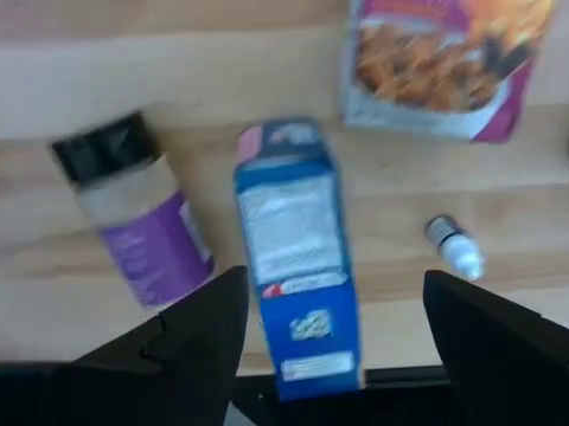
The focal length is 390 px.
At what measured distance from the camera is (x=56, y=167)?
22.1cm

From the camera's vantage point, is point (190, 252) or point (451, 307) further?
point (190, 252)

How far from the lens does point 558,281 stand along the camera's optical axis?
247mm

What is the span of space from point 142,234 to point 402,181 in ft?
0.47

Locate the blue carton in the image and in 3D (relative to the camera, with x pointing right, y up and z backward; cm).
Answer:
[293,272], at (0.4, -2.5, -15.8)

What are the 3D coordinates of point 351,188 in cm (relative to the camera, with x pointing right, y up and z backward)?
(3.9, 1.4, -22.2)

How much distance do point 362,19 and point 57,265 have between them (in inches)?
9.10

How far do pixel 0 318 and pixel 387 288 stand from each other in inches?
10.54

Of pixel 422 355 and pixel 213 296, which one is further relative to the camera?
pixel 422 355

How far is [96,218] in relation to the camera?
184 mm

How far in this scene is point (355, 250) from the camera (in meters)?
0.24

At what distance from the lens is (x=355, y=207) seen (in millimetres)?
227

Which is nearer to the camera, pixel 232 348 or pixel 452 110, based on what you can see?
pixel 232 348

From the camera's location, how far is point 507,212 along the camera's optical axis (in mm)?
226

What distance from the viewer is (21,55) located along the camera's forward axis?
194mm

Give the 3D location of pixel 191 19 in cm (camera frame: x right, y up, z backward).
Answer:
(-4.4, 9.2, -18.5)

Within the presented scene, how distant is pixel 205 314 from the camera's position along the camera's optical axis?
0.08 m

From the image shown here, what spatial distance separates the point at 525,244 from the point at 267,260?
179mm
